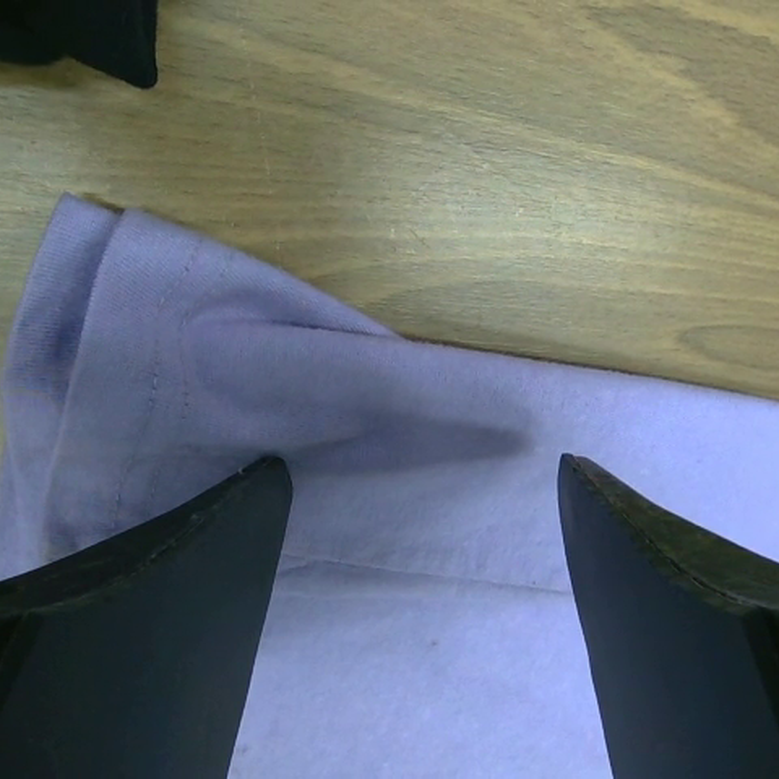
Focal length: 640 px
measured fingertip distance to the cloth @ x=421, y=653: 0.068 m.
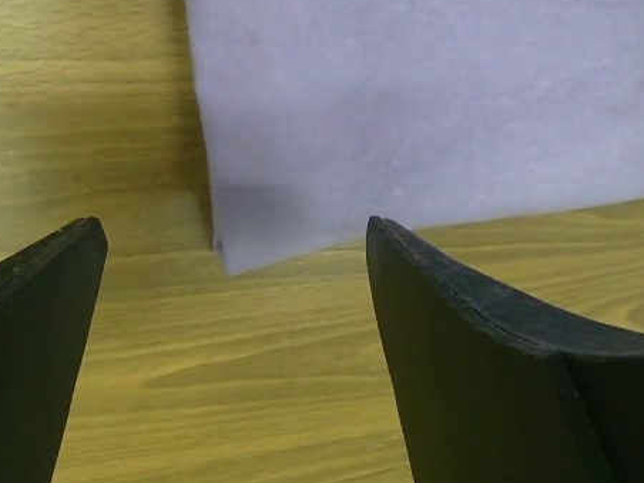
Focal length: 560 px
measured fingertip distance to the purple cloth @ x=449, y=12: 0.104 m.
